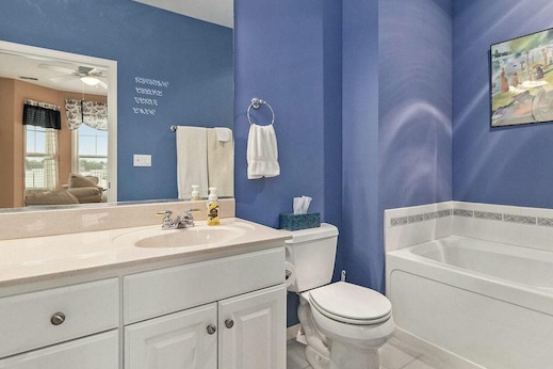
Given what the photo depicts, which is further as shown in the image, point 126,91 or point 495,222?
point 495,222

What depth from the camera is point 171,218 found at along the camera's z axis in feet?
4.99

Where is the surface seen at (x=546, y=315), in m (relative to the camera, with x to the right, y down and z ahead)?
(1.26, 0.61, 1.37)

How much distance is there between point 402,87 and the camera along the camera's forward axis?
82.3 inches

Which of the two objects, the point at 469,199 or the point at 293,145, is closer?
the point at 293,145

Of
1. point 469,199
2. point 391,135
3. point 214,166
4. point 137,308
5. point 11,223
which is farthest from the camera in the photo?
point 469,199

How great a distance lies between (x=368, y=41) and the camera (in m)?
2.01

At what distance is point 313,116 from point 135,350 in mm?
1620

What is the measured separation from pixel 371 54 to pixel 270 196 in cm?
115

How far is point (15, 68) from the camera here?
1.28 m

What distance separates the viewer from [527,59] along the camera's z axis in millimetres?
2064

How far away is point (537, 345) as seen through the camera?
1.40 m

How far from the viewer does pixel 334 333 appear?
1.48 metres

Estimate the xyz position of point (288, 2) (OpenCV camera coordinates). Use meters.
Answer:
(0.08, -1.18, 1.96)

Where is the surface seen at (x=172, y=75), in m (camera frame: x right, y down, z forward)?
(-0.53, -0.56, 1.59)

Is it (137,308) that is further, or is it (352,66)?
(352,66)

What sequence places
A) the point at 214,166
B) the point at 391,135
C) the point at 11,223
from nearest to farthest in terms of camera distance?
the point at 11,223
the point at 214,166
the point at 391,135

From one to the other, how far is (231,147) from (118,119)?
1.89ft

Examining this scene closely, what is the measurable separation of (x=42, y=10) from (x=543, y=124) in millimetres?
2915

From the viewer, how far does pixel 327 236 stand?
1.86m

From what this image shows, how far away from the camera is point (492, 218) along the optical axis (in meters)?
2.29

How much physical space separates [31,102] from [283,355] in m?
1.50

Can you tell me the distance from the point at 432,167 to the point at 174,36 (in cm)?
201
